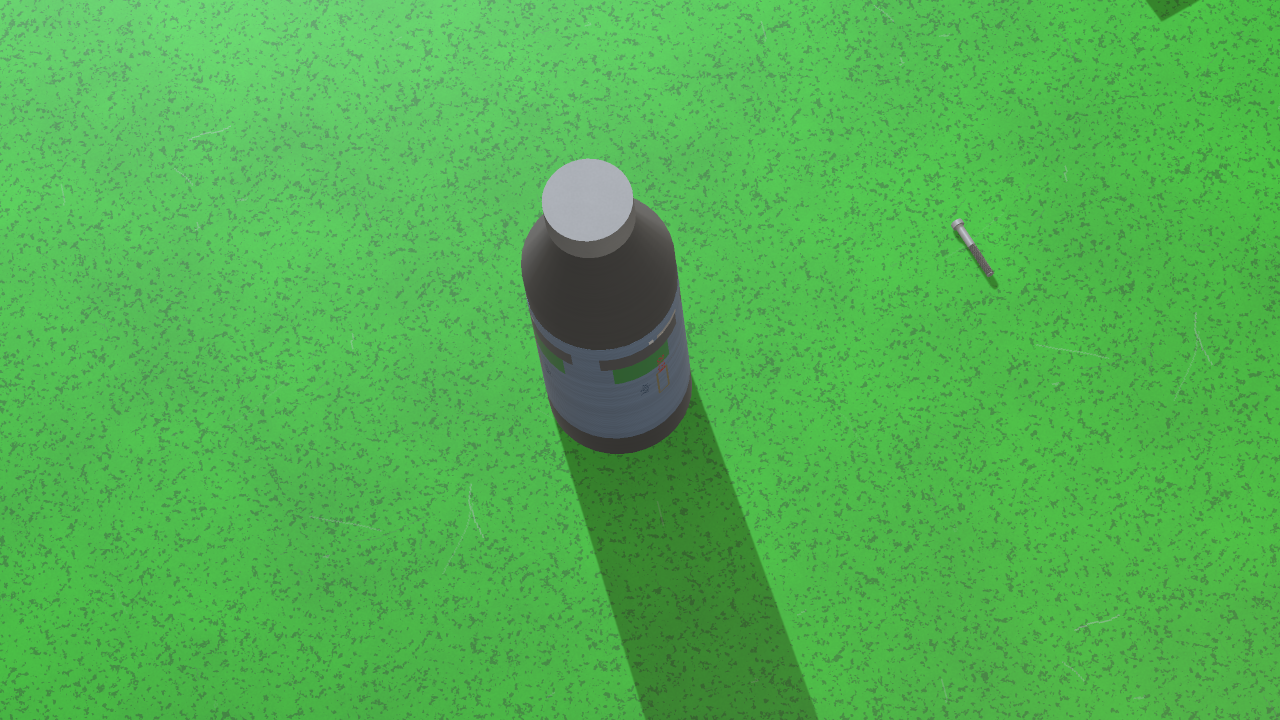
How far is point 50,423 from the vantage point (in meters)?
1.519

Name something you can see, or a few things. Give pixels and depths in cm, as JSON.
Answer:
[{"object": "bolt", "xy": [972, 246], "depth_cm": 151.9}]

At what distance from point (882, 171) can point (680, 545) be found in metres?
0.163

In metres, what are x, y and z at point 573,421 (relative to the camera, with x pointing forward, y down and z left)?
(1.484, 0.022, 0.024)

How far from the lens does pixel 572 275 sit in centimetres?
138.5

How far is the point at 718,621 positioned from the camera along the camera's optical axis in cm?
147.2

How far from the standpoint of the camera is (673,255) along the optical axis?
55.45 inches

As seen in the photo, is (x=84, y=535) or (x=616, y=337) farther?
(x=84, y=535)

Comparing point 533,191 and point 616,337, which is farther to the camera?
point 533,191

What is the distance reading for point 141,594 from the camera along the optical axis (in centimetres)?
149.0

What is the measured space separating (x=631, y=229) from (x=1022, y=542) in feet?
0.663

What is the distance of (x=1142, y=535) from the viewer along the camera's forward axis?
147.4 centimetres

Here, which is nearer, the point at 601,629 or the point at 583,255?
the point at 583,255

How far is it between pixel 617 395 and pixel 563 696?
0.108 m

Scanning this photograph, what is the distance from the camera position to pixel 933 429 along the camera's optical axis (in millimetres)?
1496

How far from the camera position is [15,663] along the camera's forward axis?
1482 mm

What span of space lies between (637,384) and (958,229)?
15.0 centimetres

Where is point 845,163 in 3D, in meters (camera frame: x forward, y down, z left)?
(1.540, -0.072, -0.076)
